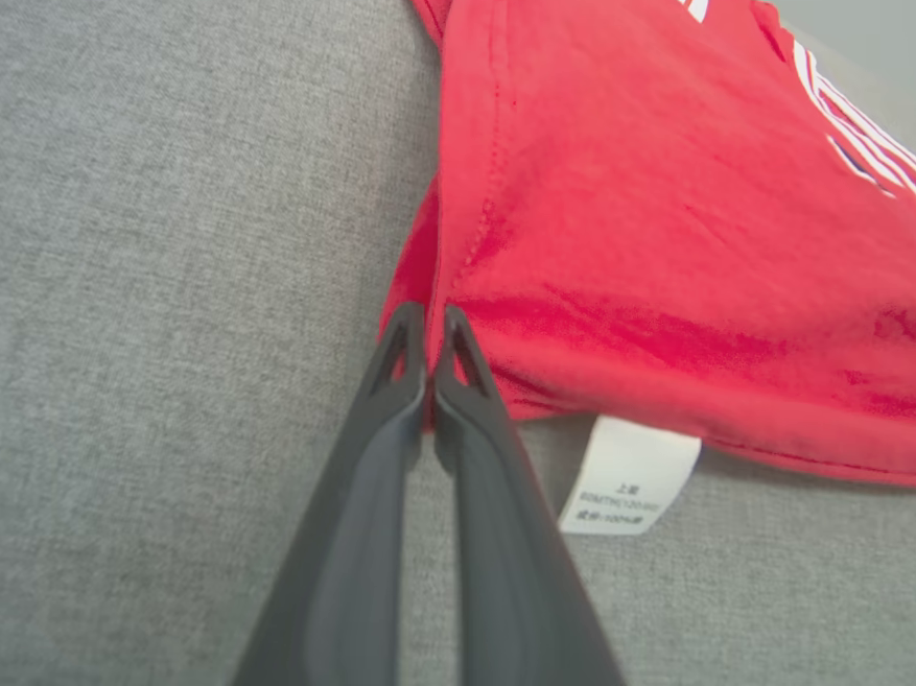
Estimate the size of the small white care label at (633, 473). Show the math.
Actual size ≈ 2.9 cm
Opposite edges: (611, 534), (651, 427)
Apparent size = √((651 - 611)² + (534 - 427)²) = 114 px
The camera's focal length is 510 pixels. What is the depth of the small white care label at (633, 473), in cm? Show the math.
Distance from the camera = focal length · actual size / apparent size = 510 · 2.9 / 114 = 13.0 cm
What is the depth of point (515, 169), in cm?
14.5
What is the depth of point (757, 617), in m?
0.134
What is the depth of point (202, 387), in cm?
10.9
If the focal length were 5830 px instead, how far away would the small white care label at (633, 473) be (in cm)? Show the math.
Distance from the camera = focal length · actual size / apparent size = 5830 · 2.9 / 114 = 148.3 cm
